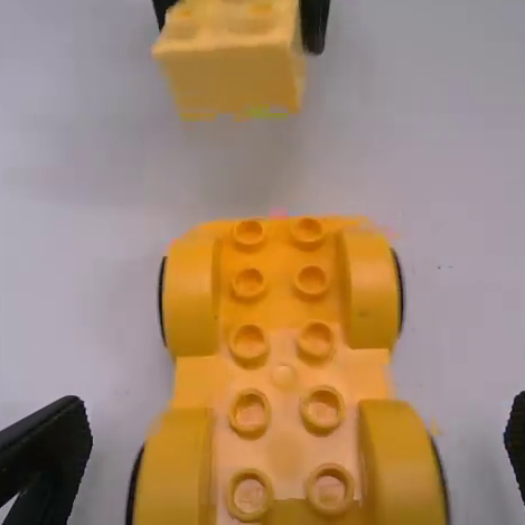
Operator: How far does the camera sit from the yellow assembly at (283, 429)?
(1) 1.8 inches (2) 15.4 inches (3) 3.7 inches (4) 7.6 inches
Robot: (3) 3.7 inches
